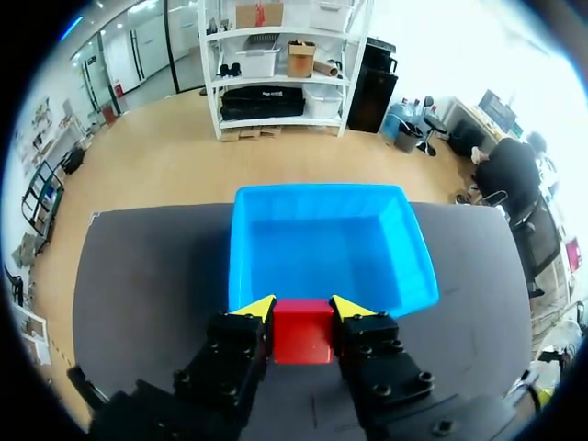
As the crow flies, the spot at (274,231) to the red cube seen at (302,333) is 0.19m.
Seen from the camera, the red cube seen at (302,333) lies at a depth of 0.09m.
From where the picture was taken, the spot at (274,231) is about 0.27m away.
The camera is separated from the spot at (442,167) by 1.66m.
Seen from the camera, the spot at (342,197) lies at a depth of 0.25m.
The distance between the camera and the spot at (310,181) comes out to 1.31m.
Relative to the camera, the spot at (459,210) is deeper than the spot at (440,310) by 0.11m.
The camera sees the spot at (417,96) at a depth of 1.42m.
